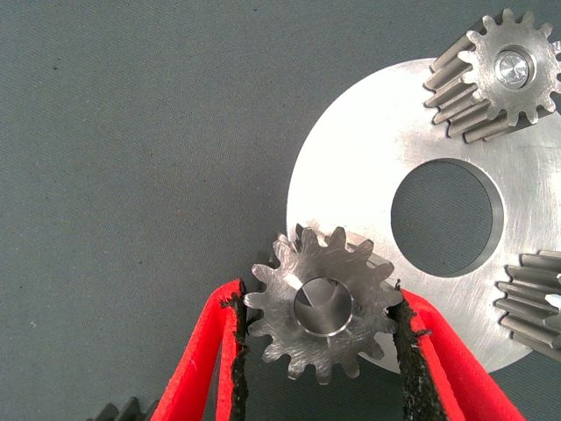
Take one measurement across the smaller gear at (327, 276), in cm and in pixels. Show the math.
Physical span ≈ 3.5 cm
Edge pixels: (310, 364), (337, 228)
Span in the image = √((337 − 310)² + (364 − 228)²) = 139 px
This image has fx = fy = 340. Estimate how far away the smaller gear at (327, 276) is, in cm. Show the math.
Depth = focal length × physical span / span in the image = 340 × 3.5 / 139 = 8.6 cm
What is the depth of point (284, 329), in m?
0.087
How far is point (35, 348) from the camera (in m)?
0.140
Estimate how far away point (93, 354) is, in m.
0.142
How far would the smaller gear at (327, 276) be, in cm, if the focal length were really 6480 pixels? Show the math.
Depth = focal length × physical span / span in the image = 6480 × 3.5 / 139 = 163.2 cm
